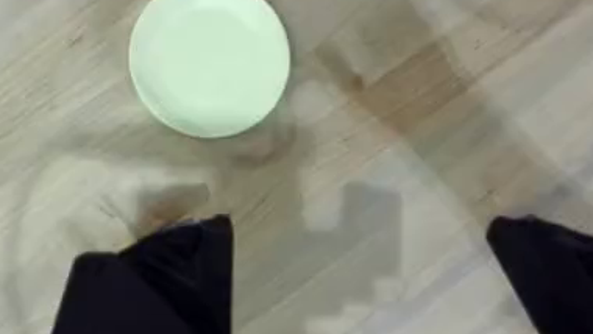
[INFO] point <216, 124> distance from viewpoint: 40.4 centimetres.
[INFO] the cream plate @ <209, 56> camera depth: 40.9 centimetres.
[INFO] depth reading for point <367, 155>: 43.3 centimetres.
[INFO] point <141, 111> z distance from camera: 40.1 centimetres.
